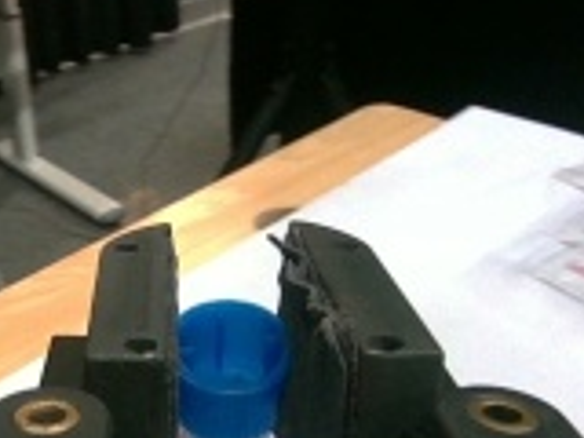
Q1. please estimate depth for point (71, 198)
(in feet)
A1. 5.8

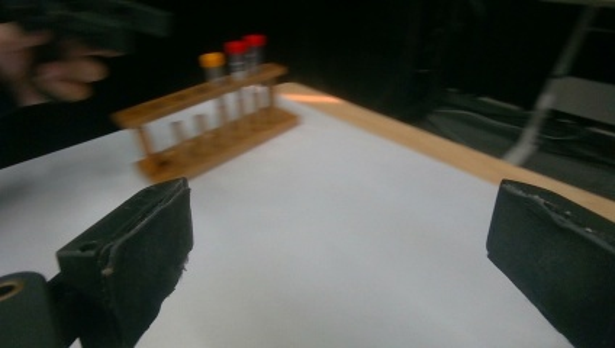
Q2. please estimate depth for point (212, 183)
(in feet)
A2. 1.3

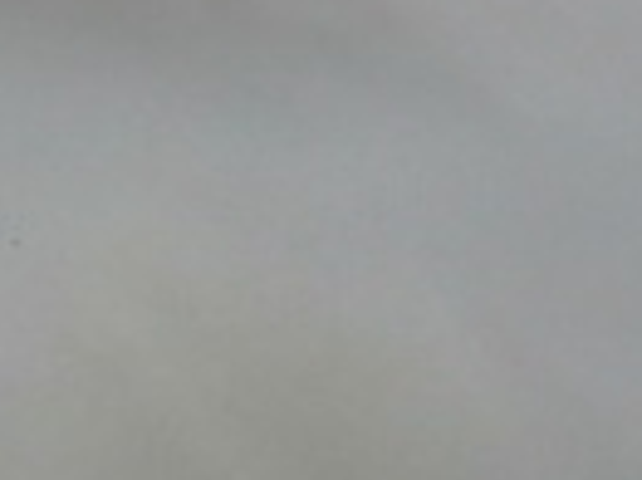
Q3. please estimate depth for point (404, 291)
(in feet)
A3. 0.9

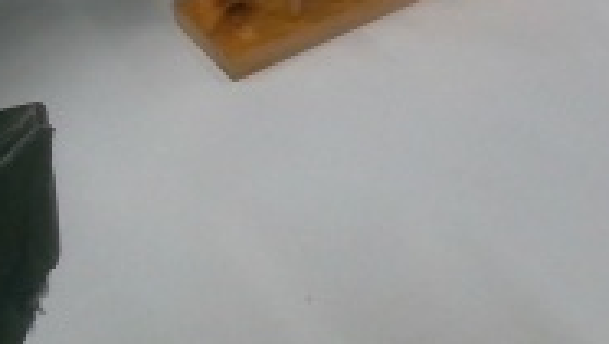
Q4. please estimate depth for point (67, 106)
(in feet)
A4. 1.2

